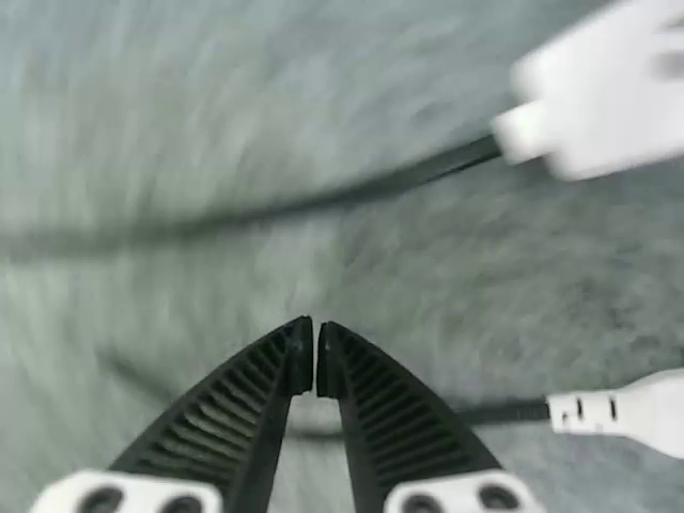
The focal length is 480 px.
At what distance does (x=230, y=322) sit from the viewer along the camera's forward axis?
138 mm

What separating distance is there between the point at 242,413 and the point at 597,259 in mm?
90

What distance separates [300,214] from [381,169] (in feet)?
0.081

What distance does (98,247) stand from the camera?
143 millimetres

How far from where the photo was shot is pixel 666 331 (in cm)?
11.8

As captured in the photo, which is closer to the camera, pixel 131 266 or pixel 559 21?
pixel 559 21

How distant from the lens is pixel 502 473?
7.9 centimetres

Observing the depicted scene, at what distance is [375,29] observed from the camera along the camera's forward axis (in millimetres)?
123

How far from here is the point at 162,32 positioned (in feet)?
0.438

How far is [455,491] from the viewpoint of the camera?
2.95 inches

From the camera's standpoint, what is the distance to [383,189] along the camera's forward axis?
126mm

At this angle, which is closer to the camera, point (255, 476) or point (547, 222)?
point (255, 476)

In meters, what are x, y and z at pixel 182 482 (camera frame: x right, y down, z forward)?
(-0.027, 0.035, 0.075)

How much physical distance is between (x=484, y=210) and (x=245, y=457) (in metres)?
0.080

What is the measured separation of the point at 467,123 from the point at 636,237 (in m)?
0.049

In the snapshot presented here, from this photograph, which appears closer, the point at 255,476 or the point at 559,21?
the point at 255,476

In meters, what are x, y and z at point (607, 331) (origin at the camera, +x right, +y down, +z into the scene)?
(0.063, 0.019, 0.120)

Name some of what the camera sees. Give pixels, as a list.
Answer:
- black cable (321,204)
- white plug (603,86)
